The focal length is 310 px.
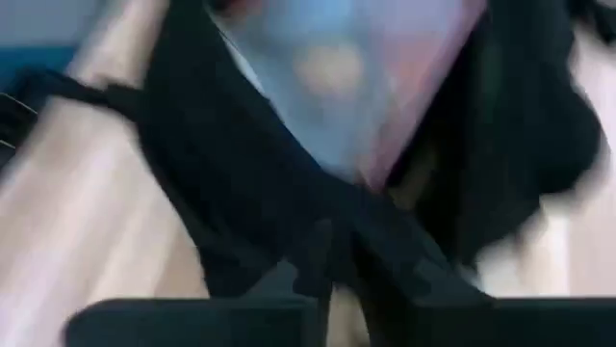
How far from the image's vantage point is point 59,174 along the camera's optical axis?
1.046 ft

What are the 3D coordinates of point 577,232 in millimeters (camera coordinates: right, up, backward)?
(242, -51, -277)

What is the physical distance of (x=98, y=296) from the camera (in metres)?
0.272

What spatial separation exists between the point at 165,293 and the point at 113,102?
21.9cm

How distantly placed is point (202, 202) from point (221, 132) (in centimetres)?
6.2

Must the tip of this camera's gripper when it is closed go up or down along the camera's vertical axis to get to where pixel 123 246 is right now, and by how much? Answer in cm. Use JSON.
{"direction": "down", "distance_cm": 4.7}

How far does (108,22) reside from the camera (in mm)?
393

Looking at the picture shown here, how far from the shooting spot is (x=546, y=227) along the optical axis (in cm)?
28.0

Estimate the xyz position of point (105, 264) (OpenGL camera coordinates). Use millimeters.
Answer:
(-186, -81, -283)

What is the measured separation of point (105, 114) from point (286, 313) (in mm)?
390

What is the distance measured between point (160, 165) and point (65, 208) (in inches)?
5.03

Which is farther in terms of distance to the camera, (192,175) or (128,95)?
(128,95)

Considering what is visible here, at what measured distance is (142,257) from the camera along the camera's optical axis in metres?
0.283

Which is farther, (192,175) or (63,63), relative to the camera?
(63,63)

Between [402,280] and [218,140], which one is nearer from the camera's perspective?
[402,280]

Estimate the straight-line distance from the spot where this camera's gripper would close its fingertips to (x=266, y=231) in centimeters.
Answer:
11.5

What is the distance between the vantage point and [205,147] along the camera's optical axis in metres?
0.232

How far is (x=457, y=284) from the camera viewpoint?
6.1cm

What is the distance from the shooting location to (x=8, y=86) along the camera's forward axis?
0.309 meters

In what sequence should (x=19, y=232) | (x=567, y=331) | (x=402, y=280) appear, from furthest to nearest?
(x=19, y=232) → (x=402, y=280) → (x=567, y=331)

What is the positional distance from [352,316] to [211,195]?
14.8cm

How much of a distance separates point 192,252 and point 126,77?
0.226 meters

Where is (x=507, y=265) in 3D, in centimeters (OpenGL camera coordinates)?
(17.4, -7.8, -26.9)

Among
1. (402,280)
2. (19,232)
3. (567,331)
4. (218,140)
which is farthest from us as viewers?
(19,232)

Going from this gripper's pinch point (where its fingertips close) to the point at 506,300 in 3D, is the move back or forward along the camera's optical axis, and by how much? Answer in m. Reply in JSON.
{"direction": "back", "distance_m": 0.074}

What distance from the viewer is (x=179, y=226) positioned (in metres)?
0.291

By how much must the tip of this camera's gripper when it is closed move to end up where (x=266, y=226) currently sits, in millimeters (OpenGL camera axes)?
(-40, -16, -105)
